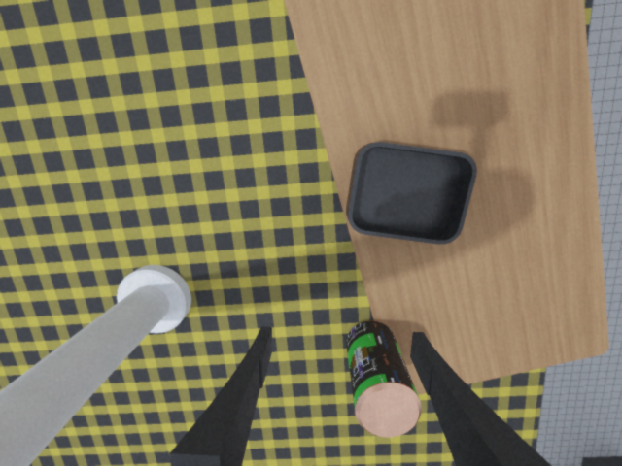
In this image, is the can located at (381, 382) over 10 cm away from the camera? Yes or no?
Yes.
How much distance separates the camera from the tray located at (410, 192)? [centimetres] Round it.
36 cm.
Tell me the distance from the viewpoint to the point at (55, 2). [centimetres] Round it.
33 cm.
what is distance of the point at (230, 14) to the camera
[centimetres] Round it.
32 cm.
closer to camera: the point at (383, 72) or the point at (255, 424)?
The point at (383, 72).
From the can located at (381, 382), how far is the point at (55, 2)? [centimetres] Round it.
52 cm.
